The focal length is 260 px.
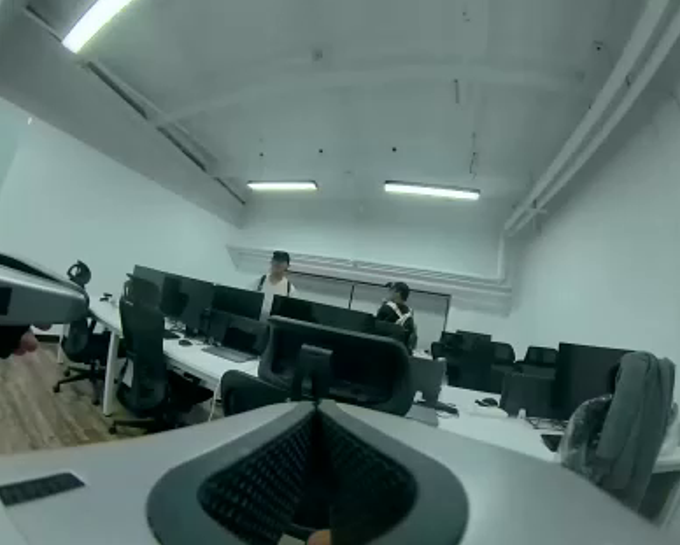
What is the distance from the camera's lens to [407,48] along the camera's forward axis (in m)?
1.976

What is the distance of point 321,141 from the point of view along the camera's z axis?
143.90 inches

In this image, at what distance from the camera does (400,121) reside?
9.794ft

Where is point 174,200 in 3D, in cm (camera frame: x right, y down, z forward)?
(-290.3, -127.9, 409.6)

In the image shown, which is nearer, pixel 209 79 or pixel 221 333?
pixel 221 333

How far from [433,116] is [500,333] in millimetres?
3527

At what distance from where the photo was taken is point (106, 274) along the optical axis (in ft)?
10.031

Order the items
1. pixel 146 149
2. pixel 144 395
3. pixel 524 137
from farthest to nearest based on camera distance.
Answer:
pixel 146 149, pixel 524 137, pixel 144 395

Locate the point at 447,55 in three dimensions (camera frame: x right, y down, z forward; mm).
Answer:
(1002, -1973, 1941)

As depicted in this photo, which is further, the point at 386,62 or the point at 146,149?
the point at 146,149

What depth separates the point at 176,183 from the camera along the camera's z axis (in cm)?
407.2

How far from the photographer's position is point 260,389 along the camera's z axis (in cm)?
54.9

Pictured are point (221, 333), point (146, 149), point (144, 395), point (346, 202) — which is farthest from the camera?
point (346, 202)

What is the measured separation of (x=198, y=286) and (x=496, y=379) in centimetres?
271.9

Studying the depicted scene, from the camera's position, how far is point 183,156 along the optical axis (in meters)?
4.123

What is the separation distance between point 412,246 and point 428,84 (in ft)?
8.773

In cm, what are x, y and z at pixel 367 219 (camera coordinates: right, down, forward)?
(50.9, -98.0, 487.6)

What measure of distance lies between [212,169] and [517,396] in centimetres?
565.0

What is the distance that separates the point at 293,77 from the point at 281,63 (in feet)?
0.665

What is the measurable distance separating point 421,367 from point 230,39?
3.411m

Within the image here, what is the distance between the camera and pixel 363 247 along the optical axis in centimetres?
483.0

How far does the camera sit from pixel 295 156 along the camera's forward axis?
4.158 meters

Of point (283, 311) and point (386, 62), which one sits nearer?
point (283, 311)
